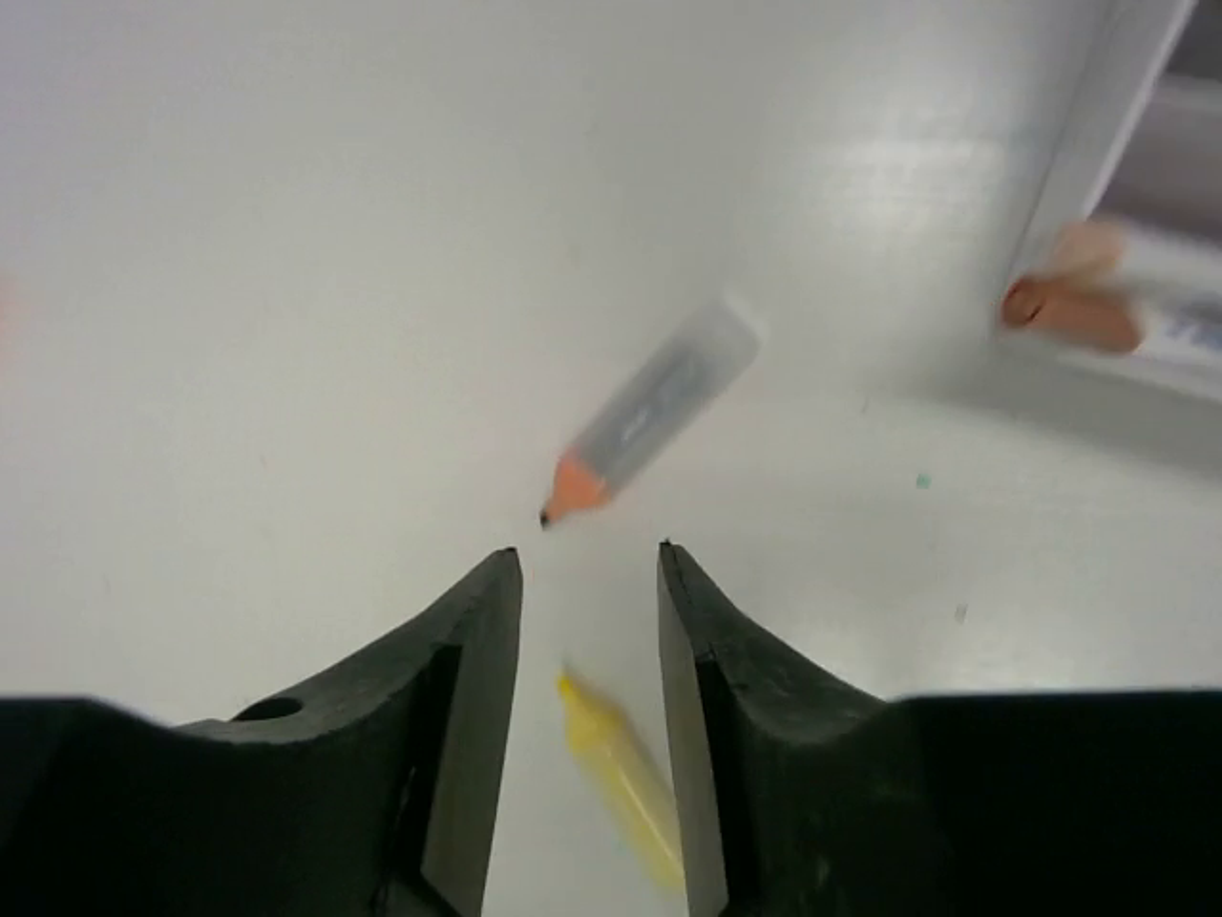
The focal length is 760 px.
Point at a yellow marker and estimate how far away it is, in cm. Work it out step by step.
Position in the image: (604, 746)
Endpoints: (602, 794), (650, 765)
Size in pixels = sqrt((650 - 602)^2 + (794 - 765)^2) = 56 px
Real size: about 2.1 cm
Distance from the camera = focal length * real size / size in pixels = 760 * 2.1 / 56 = 28.5 cm
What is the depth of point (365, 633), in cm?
31.9
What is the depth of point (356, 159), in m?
0.29
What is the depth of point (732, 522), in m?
0.26
